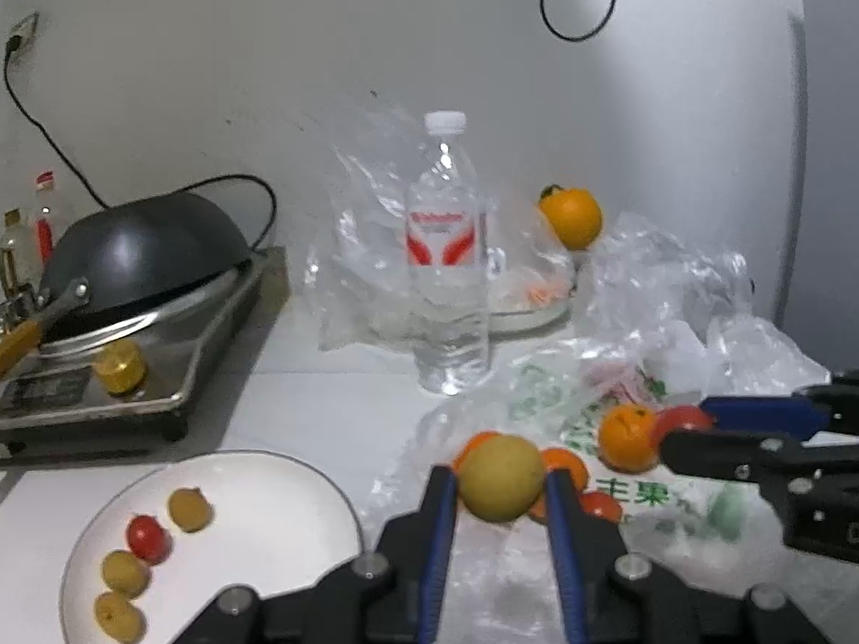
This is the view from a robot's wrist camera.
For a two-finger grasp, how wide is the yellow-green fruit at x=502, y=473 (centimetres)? Somewhere near 2.3 centimetres.
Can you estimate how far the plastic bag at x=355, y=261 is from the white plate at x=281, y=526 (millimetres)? Somewhere around 265 millimetres.
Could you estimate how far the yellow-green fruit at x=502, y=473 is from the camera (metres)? It's about 0.114 metres away.
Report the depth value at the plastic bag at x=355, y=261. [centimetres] About 40.5 centimetres.
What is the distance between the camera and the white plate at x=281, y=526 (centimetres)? I'd say 22.3 centimetres.
